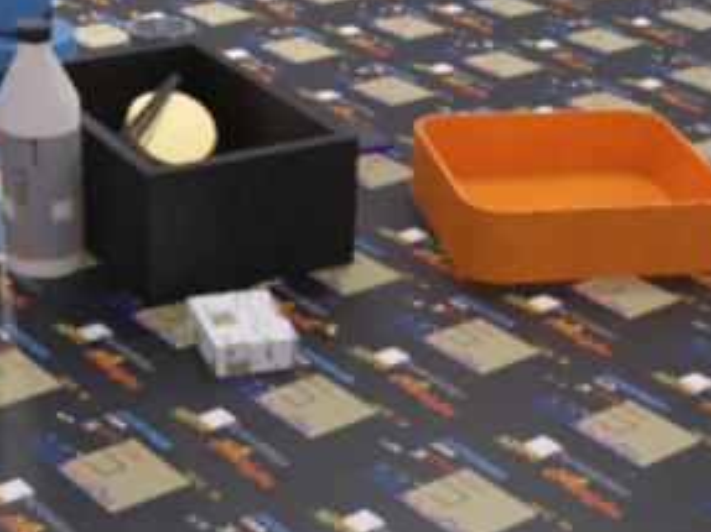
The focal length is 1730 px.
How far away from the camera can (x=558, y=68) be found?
2064 mm

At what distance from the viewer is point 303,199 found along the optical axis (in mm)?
1486

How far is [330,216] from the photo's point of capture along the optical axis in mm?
1509

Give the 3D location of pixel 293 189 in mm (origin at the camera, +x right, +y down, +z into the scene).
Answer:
(-52, -65, 1476)

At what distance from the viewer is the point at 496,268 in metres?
1.51

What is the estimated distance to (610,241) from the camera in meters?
1.52

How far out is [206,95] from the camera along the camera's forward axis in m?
1.70

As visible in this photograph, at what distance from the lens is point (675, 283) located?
60.40 inches

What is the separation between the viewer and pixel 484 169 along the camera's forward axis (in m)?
1.74

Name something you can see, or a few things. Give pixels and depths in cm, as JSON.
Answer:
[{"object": "box", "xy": [244, 332], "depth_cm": 135.4}, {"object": "bin", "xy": [568, 176], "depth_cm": 174.5}]
